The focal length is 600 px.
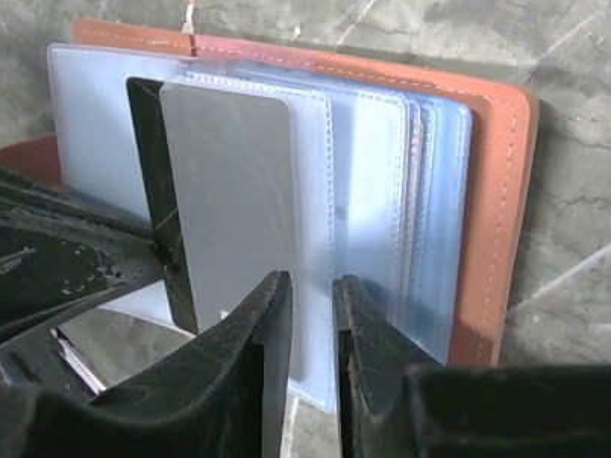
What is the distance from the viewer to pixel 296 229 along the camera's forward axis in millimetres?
155

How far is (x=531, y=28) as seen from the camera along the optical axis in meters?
0.117

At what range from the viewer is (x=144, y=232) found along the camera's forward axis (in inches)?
7.32

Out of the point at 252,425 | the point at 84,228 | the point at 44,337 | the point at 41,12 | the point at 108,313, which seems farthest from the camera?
the point at 44,337

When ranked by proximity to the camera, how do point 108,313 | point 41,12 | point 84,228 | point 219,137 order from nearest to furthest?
point 219,137, point 84,228, point 41,12, point 108,313

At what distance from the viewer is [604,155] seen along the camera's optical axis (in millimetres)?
115

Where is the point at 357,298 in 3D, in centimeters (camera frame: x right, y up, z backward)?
(1.1, -1.4, -12.3)

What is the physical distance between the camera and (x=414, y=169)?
0.130 m

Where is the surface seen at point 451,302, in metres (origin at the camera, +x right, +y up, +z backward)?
(0.034, -0.017, -0.137)

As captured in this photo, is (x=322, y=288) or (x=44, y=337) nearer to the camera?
(x=322, y=288)

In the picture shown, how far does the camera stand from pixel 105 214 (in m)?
0.185

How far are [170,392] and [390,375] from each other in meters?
0.029

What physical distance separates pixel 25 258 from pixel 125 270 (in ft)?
0.093

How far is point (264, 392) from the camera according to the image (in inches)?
3.98

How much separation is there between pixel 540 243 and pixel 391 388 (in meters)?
0.069

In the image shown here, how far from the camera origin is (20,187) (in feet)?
0.601

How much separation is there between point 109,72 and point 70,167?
41 mm

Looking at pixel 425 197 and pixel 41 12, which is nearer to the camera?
pixel 425 197

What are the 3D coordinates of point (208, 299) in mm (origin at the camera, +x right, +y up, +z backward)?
(-30, -22, -186)

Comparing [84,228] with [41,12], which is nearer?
[84,228]

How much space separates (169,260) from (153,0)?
8.0cm

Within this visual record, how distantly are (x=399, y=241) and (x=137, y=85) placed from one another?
0.084 m

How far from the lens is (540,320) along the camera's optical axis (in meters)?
0.135
